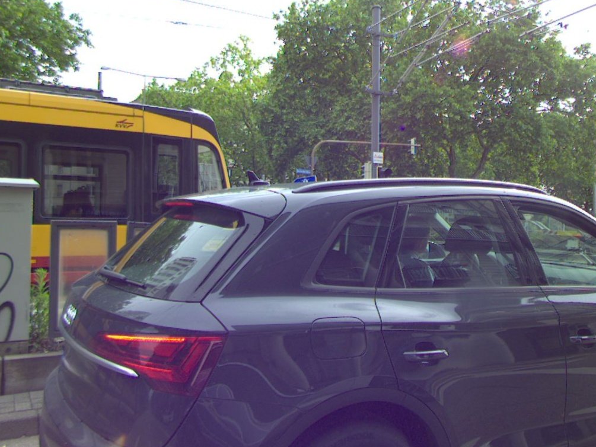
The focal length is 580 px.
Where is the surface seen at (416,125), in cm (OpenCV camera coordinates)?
(860, -684, 4192)

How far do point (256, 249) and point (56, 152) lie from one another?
11.1 m

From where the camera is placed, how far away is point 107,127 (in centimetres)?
1029

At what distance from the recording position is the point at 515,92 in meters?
36.4

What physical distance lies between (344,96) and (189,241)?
138 feet

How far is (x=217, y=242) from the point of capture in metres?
2.19

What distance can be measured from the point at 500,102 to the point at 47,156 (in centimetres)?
3112

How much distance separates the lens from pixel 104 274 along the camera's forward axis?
8.45 feet

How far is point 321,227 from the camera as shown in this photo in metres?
2.30

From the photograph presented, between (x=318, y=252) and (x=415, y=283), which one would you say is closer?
(x=318, y=252)

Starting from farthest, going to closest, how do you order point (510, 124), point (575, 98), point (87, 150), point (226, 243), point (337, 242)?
point (575, 98) → point (510, 124) → point (87, 150) → point (337, 242) → point (226, 243)

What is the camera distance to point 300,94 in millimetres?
45915

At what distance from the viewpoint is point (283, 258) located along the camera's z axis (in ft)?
7.15

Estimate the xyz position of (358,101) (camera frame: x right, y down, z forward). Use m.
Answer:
(4.58, -8.74, 43.37)

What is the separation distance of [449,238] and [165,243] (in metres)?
1.46

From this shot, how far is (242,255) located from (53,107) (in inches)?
350

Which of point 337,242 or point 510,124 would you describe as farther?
point 510,124

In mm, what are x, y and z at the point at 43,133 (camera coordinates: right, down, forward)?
(-4164, -1421, 9767)

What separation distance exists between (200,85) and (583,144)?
38.0 meters

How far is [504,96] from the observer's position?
120 feet

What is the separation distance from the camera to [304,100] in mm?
46105

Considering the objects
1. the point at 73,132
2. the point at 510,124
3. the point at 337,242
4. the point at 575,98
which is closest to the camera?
the point at 337,242

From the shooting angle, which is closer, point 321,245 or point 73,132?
point 321,245
